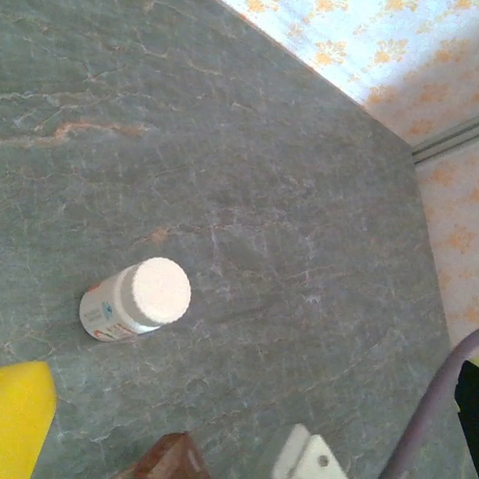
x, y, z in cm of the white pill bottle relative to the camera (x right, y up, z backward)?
(-6.1, -3.9, -23.9)
